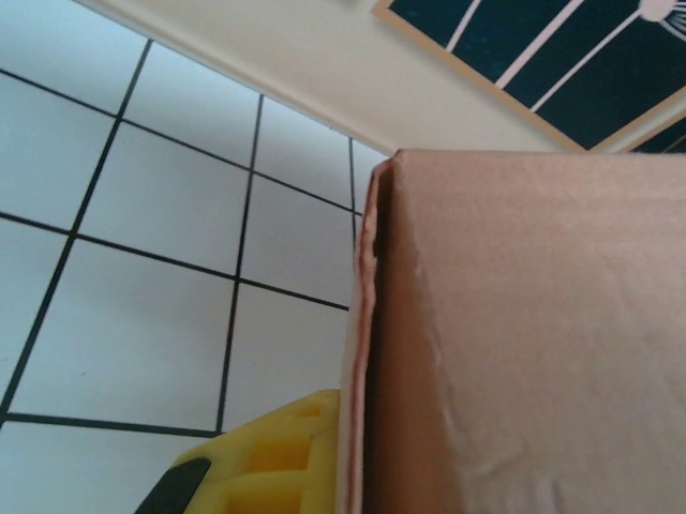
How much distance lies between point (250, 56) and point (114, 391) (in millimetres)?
318

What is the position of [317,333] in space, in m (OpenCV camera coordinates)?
(-0.017, 0.053, 0.304)

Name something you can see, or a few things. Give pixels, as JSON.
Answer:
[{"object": "paper box", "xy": [536, 343]}]

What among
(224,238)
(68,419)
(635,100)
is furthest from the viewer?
(635,100)

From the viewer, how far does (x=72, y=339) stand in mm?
217

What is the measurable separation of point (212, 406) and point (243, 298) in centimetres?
7.3

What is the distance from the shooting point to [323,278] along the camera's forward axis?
1.086ft

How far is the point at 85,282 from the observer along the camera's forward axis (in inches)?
9.20

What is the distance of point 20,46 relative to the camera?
0.915 feet

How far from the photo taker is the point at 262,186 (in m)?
0.34

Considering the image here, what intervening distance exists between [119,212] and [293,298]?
12.6cm

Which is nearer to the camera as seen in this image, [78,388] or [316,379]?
[78,388]

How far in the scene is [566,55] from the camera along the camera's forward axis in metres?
0.41

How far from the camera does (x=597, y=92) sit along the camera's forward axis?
44.1 cm

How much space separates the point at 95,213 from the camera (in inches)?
10.04

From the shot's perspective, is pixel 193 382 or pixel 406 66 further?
pixel 406 66

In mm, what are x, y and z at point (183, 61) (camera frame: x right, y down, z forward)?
(-133, -168, 357)

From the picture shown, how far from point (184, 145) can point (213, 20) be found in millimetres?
137
